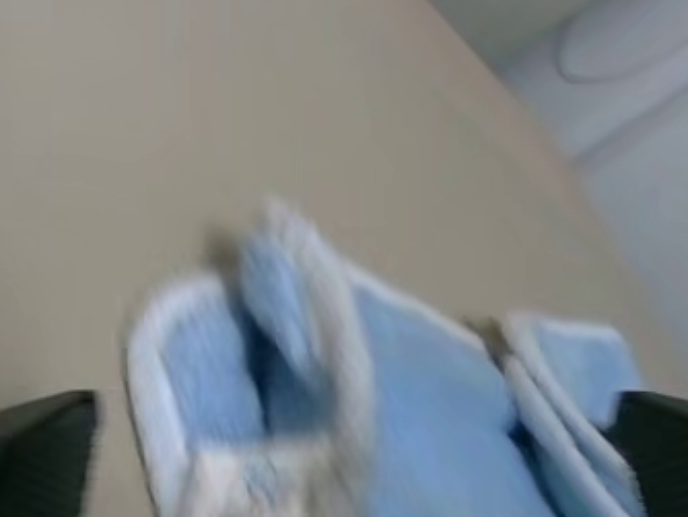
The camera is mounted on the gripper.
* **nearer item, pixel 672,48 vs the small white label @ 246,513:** the small white label @ 246,513
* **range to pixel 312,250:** 17 cm
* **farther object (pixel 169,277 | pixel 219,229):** pixel 219,229
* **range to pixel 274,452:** 15 cm
